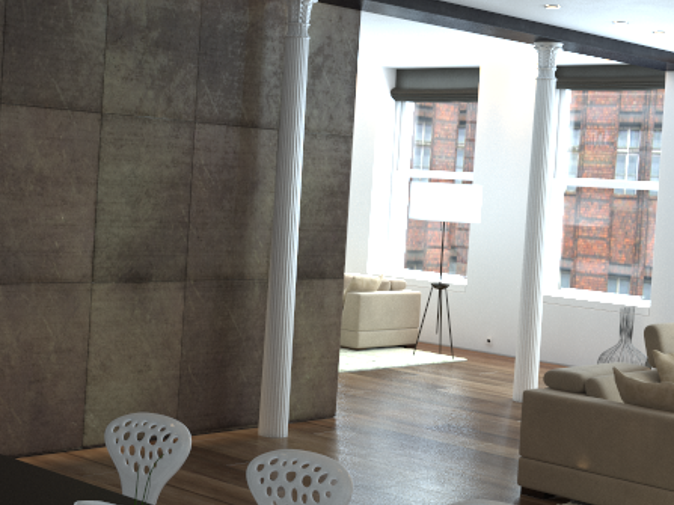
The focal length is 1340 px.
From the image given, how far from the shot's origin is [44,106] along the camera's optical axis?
747 cm

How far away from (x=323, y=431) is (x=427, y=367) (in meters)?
3.74

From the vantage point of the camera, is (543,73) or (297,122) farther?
(543,73)

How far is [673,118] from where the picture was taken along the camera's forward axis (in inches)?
501

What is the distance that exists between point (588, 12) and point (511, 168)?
425cm

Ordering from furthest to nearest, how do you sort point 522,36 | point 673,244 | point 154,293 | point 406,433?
point 673,244, point 522,36, point 406,433, point 154,293

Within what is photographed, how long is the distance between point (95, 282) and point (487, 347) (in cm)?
693

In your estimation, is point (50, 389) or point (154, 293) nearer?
point (50, 389)

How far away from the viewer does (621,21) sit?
1012 cm

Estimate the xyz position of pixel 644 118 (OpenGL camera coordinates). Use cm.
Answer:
(298, 131, -1332)

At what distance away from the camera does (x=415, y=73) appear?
592 inches

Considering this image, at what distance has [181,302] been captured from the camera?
27.6ft

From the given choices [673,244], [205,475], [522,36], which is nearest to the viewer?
[205,475]

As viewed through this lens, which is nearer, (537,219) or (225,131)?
(225,131)

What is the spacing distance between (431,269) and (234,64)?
6747 millimetres

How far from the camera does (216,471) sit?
7.61m

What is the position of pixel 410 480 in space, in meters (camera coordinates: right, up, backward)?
(0.42, -1.30, -7.78)

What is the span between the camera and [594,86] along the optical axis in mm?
13515

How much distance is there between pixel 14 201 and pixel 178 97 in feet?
4.51

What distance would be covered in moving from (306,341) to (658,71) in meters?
5.56

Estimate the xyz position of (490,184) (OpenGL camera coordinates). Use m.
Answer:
(1.58, 0.71, -14.04)

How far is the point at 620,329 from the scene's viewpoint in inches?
480

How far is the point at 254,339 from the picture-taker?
8.92 m
